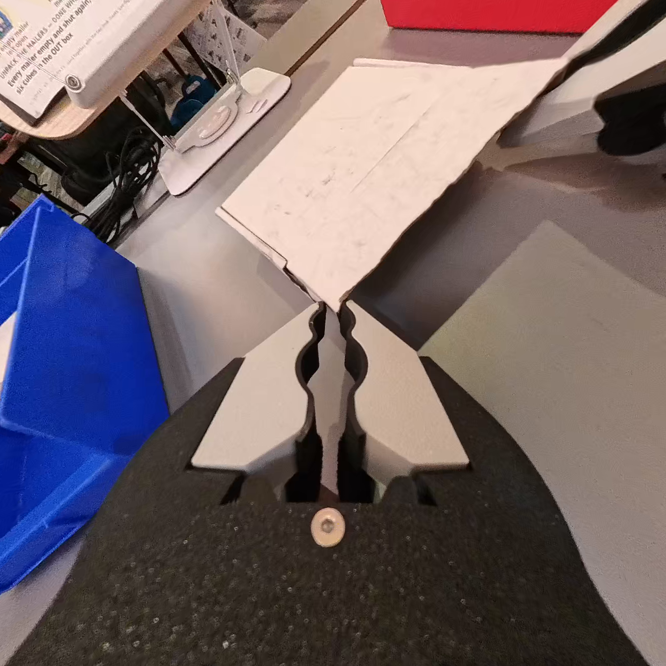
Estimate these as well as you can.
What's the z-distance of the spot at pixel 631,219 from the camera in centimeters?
14.1 centimeters

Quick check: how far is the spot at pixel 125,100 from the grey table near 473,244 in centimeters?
39.4 centimeters

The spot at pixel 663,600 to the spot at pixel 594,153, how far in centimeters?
21.0 centimeters

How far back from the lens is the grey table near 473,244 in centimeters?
17.2 centimeters

